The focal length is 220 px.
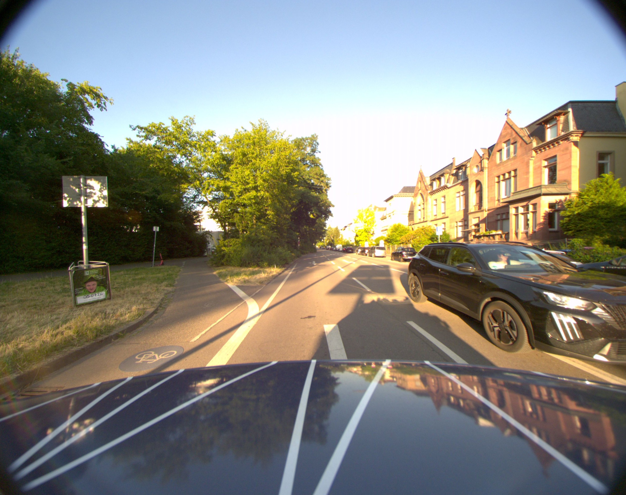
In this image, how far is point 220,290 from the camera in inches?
337

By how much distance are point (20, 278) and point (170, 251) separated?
17442 mm

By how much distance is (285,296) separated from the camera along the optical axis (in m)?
7.53

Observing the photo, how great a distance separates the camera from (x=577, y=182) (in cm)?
1720

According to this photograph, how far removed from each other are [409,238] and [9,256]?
37212 mm

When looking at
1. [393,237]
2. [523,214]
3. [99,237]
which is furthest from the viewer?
[393,237]

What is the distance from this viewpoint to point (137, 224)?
18.9 m

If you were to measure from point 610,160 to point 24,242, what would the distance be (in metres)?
40.1

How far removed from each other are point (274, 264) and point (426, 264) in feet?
35.8

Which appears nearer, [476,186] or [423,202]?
[476,186]

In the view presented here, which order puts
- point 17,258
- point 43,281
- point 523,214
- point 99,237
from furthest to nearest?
1. point 523,214
2. point 99,237
3. point 17,258
4. point 43,281

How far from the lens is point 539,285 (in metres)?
3.19

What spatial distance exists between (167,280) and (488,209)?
30745 mm

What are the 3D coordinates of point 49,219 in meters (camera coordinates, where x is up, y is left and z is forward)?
(1.86, 15.96, 13.25)

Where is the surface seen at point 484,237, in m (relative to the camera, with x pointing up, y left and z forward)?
(1.34, -18.26, 23.55)

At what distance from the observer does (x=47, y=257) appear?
1319 centimetres

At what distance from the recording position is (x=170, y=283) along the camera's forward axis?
944 centimetres

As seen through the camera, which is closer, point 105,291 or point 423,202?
point 105,291

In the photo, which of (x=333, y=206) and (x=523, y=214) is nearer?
(x=523, y=214)

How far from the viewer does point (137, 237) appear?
1945 centimetres

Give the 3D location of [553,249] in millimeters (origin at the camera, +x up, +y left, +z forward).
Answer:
(63, -15446, 14210)

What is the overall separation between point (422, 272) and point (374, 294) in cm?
221

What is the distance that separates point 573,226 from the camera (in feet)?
47.7
